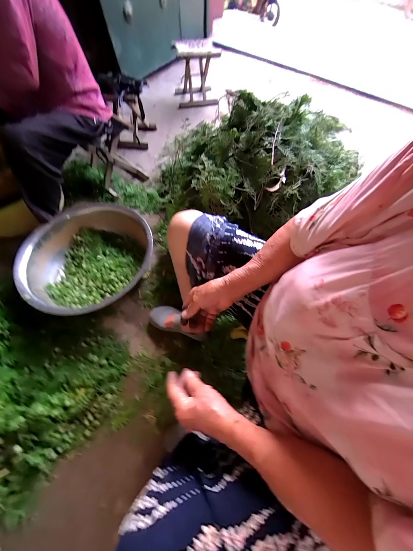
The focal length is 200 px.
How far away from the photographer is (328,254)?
240mm

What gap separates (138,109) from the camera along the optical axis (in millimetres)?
1028

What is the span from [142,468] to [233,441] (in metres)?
0.466

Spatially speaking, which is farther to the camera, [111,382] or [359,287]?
[111,382]

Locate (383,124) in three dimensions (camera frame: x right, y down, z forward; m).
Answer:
(1.081, -0.929, 1.190)

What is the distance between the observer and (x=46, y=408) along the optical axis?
1.936 ft

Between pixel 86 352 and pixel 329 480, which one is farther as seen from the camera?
pixel 86 352

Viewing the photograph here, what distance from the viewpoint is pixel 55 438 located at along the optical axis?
1.972 ft

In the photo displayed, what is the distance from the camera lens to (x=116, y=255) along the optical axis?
82.8 cm

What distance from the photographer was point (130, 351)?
2.344 ft

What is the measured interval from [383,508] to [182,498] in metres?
0.225

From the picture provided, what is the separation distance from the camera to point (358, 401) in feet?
0.618

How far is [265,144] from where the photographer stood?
613 mm

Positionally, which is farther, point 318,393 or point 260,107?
point 260,107

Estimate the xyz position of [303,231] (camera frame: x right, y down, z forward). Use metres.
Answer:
(0.147, -0.068, 0.302)

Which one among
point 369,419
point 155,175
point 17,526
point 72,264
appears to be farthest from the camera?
point 155,175

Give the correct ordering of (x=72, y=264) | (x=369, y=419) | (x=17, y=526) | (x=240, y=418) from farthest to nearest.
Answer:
1. (x=72, y=264)
2. (x=17, y=526)
3. (x=240, y=418)
4. (x=369, y=419)

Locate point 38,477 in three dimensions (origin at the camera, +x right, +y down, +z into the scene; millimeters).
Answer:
(-455, 546, 575)

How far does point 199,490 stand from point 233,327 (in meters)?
0.362

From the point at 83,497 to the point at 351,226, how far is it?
858 mm

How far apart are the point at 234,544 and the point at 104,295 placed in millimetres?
675

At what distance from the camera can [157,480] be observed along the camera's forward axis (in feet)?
1.006

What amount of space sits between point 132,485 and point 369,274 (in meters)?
0.755
